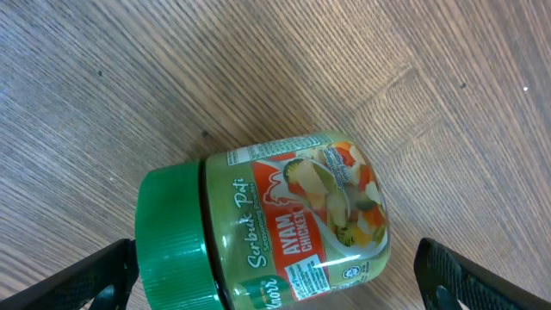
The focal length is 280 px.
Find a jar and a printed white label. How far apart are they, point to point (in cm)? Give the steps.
Jar: pixel (263, 216), depth ~ 8.6 cm
Printed white label: pixel (308, 281), depth ~ 8.8 cm
Offset in the image plane ~ 2.5 cm
Depth offset = 8.8 - 8.6 = 0.2 cm
Straight-line distance = sqrt(offset in the image plane**2 + depth offset**2) = sqrt(2.5**2 + 0.2**2) = 2.5 cm
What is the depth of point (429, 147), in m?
0.165
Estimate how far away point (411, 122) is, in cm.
15.7
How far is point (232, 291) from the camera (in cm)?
8.4
